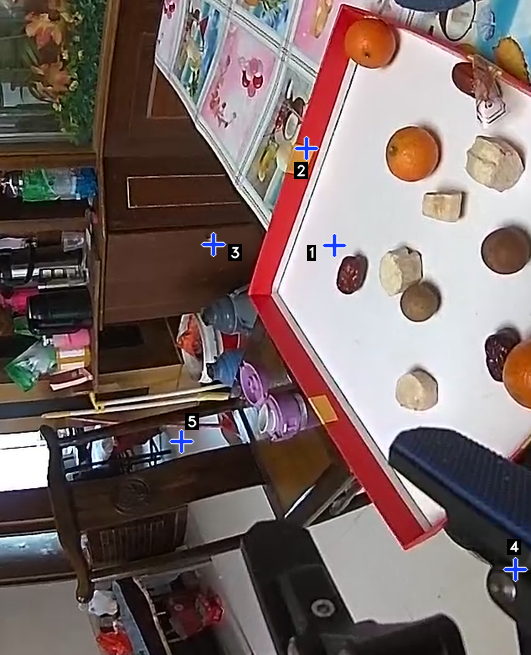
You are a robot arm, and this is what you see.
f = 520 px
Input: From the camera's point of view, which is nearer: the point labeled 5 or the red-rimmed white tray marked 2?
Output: The red-rimmed white tray marked 2 is nearer the lens.
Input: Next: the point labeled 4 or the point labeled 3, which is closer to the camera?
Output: The point labeled 4 is closer.
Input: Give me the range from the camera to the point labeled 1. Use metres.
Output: Looks like 0.381m.
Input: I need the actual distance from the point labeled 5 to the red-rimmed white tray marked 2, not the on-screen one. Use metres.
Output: Around 3.278m.
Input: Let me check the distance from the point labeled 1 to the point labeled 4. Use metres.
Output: Straight line: 0.326m.
